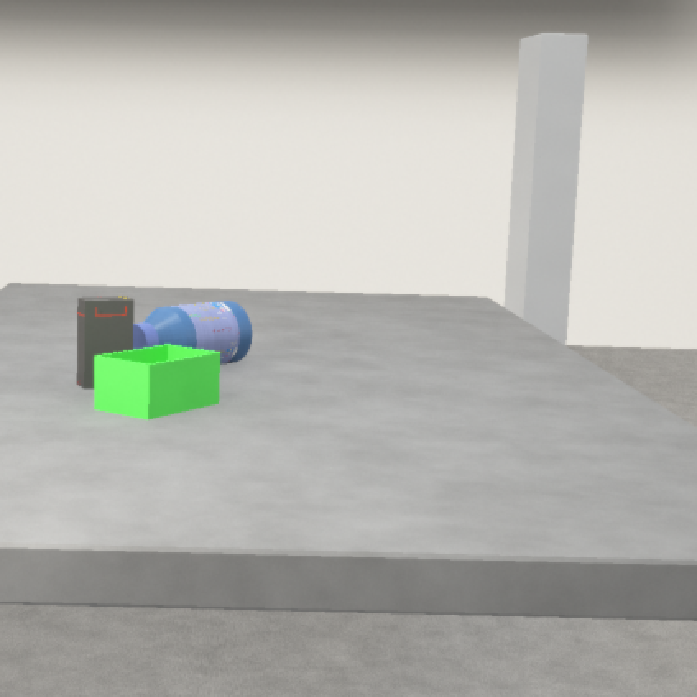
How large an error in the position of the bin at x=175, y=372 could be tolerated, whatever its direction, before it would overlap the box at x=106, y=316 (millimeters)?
38mm.
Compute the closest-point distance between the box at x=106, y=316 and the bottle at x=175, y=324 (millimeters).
25mm.
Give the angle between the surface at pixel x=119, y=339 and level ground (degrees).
90°.
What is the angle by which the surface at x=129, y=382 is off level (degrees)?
90°.
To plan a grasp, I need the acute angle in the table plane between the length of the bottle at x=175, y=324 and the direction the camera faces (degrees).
39°.
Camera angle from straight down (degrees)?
81°.
